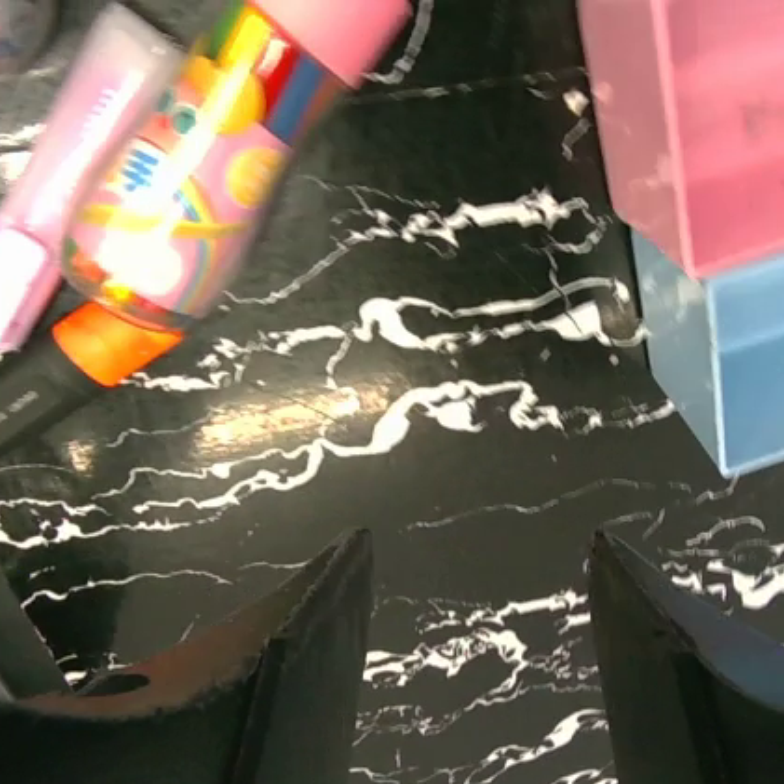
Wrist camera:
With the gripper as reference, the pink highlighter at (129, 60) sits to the left.
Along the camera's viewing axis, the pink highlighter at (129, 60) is 0.209 metres out.
